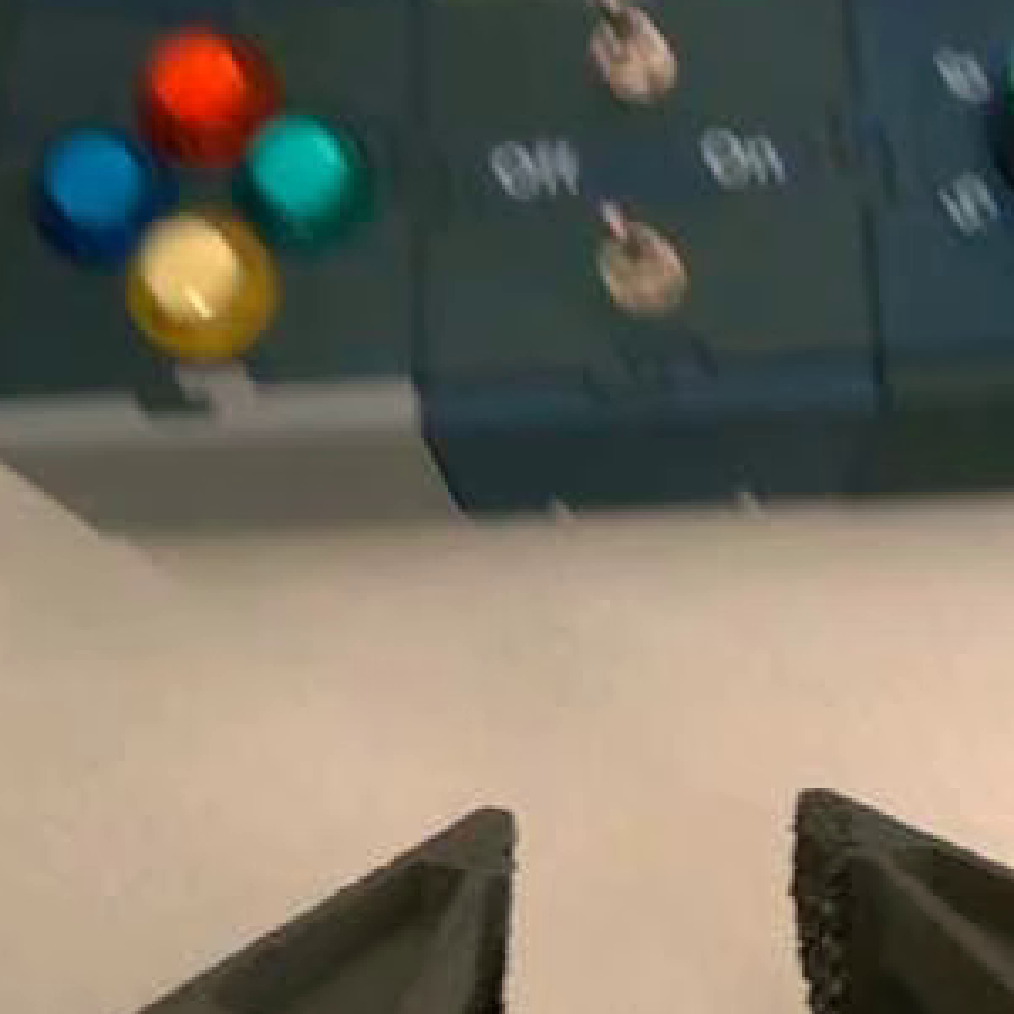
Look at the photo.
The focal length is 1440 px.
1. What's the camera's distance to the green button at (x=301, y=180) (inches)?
12.3in
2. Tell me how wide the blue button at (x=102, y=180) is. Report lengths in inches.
1.1in
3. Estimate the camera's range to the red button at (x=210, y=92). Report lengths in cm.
31.9cm
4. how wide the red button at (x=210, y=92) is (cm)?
2.8cm
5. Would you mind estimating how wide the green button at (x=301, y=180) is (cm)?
2.9cm
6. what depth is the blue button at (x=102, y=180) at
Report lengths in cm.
31.7cm
